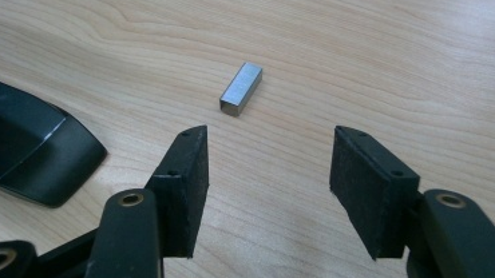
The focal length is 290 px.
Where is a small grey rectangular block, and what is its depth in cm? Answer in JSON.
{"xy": [234, 98], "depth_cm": 17.0}
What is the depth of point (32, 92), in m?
0.187
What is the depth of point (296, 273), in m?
0.126
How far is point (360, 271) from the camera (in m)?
0.126
